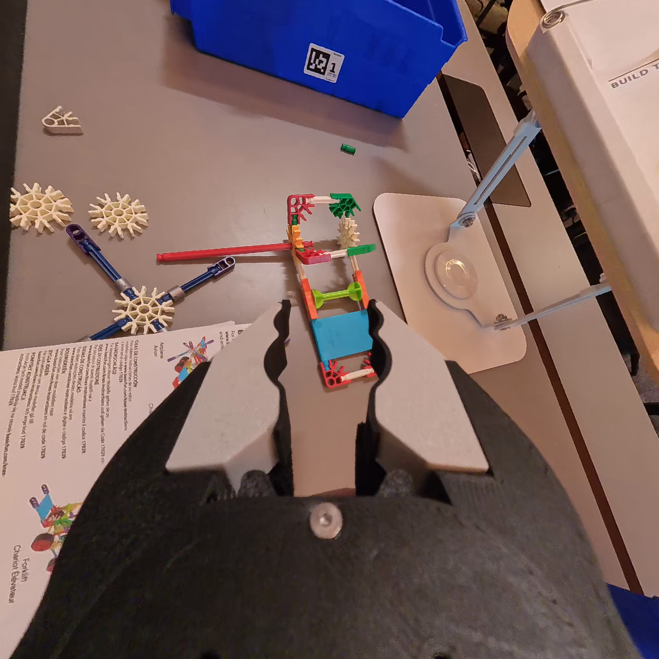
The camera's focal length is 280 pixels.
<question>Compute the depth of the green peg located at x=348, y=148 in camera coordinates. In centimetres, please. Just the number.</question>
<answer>33.0</answer>
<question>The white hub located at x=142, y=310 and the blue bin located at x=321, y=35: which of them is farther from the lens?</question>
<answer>blue bin</answer>
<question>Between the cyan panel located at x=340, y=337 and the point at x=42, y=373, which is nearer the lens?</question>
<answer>point at x=42, y=373</answer>
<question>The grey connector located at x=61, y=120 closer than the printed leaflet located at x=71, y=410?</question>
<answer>No.</answer>
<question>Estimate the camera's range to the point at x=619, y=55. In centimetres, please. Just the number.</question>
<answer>17.4</answer>
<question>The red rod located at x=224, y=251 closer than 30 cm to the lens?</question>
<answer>Yes.</answer>
